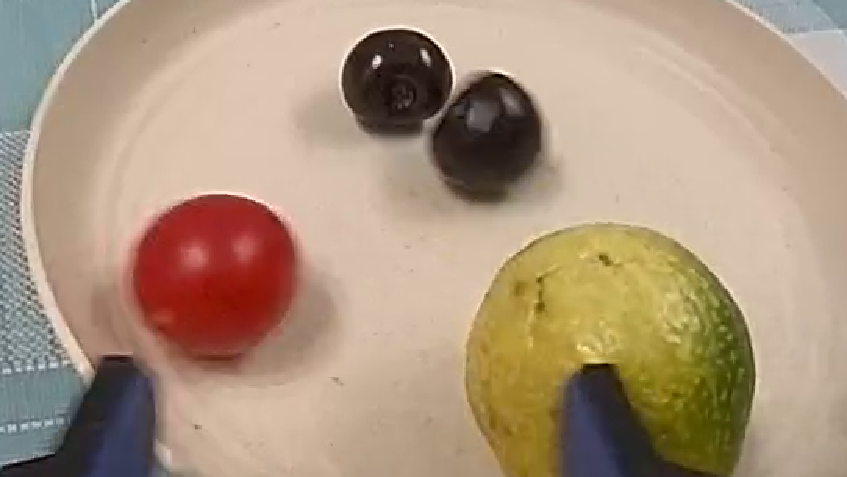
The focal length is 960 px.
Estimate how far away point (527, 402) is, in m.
0.14
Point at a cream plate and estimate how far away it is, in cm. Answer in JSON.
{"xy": [697, 75], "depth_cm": 25.0}
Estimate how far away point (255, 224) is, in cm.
17.4
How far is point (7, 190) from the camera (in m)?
0.21
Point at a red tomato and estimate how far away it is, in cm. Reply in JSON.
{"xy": [216, 276], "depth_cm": 16.6}
